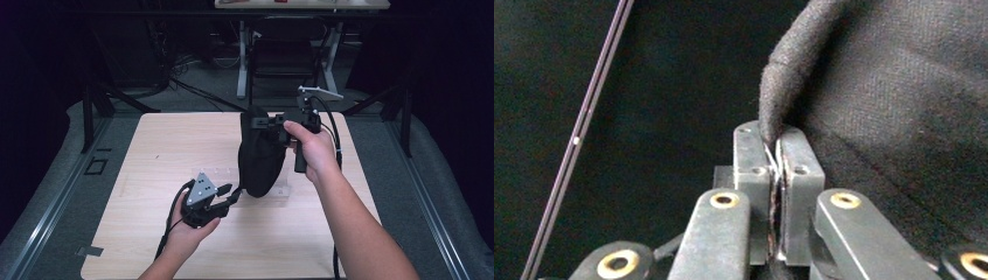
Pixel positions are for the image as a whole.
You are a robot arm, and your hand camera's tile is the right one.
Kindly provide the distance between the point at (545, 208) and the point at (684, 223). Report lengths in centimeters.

Straight line: 48.8cm.

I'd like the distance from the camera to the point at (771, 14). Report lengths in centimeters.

Estimated at 119.7cm.

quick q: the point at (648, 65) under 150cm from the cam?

yep

